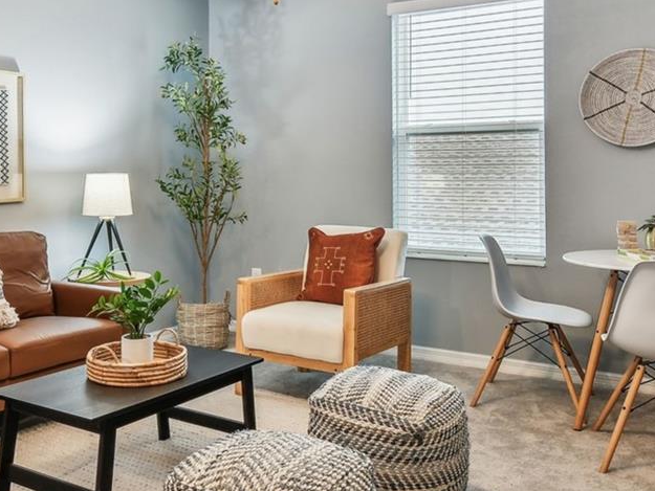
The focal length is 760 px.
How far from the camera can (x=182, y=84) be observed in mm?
5467

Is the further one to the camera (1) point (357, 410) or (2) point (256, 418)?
(2) point (256, 418)

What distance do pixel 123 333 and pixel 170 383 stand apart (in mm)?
1105

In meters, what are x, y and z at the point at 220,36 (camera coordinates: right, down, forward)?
(-0.84, -1.62, 5.64)

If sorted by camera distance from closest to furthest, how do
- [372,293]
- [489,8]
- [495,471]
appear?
[495,471] < [372,293] < [489,8]

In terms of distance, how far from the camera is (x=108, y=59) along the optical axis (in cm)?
482

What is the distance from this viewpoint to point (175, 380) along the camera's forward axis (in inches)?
110

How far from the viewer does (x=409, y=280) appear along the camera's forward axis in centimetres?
471

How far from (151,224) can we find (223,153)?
73 centimetres

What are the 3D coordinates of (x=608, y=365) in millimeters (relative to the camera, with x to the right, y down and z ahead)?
(1538, 651, 4602)

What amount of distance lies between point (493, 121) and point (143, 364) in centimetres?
296

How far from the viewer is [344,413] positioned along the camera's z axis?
2760 mm

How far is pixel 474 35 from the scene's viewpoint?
4.82 meters

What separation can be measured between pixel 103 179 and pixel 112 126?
650 millimetres

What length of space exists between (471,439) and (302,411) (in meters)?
0.81

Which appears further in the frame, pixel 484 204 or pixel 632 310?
pixel 484 204

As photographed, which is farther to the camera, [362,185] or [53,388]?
[362,185]

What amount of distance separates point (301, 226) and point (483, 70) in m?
1.64

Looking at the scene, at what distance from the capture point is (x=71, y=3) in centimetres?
450

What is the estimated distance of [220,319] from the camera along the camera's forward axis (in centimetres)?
519

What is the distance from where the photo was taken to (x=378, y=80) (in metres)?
5.12

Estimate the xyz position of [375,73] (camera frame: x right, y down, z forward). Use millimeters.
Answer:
(306, -1177, 5123)

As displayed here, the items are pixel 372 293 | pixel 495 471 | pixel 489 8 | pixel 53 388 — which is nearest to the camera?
pixel 53 388
